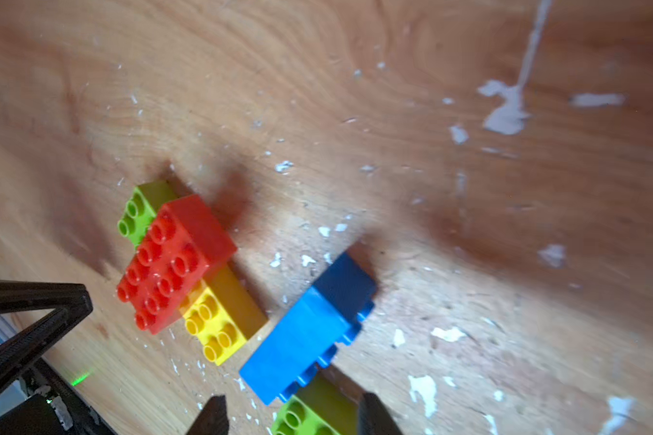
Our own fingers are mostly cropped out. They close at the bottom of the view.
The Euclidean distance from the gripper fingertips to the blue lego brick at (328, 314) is 32 mm.
